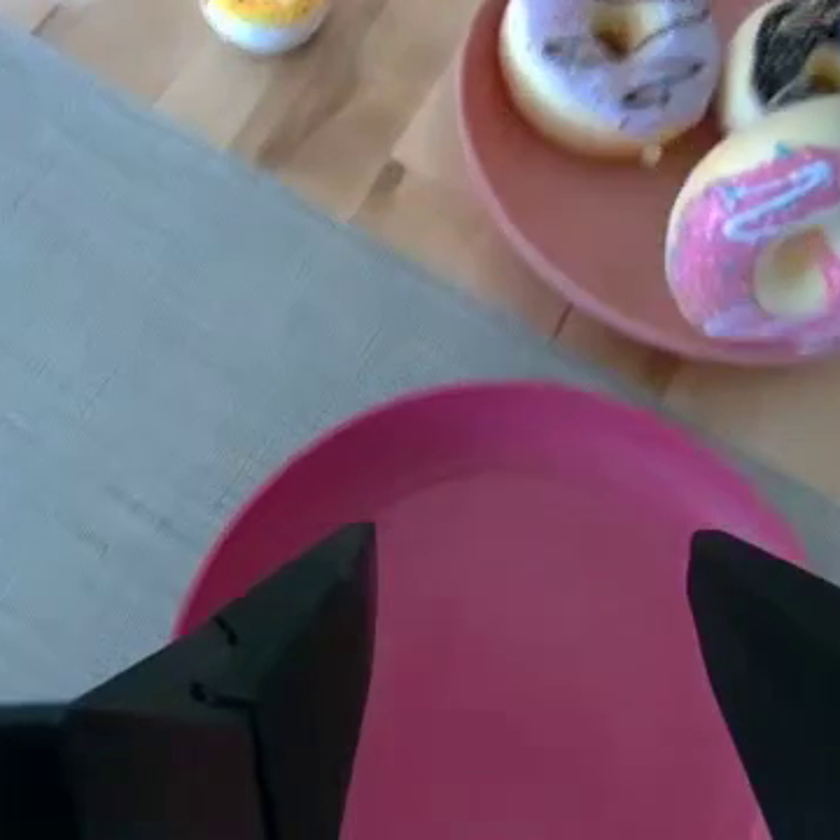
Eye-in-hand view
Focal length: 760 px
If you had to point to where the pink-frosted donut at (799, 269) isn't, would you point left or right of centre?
left

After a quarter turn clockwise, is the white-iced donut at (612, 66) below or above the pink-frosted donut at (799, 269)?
above

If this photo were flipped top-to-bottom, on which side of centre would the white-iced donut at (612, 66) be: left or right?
right

